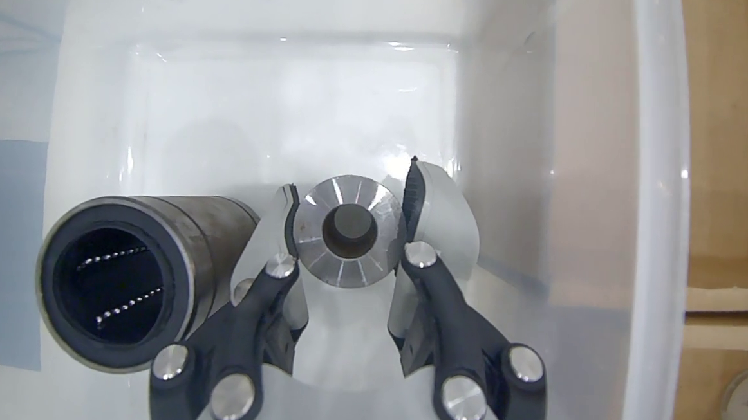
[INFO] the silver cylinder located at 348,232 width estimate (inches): 1.5
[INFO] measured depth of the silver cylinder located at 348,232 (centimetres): 10.7
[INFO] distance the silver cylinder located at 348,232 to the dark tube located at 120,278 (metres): 0.085
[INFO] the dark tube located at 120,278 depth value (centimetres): 10.9
